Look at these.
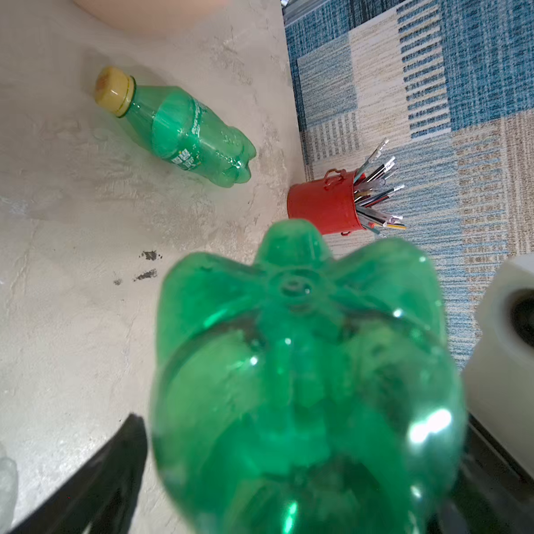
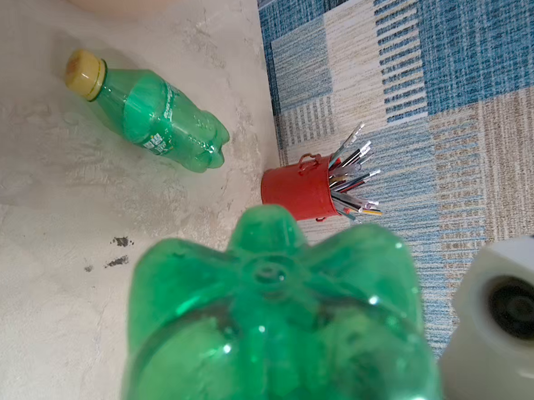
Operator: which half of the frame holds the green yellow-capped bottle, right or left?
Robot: Left.
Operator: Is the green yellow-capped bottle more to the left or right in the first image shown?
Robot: Left.
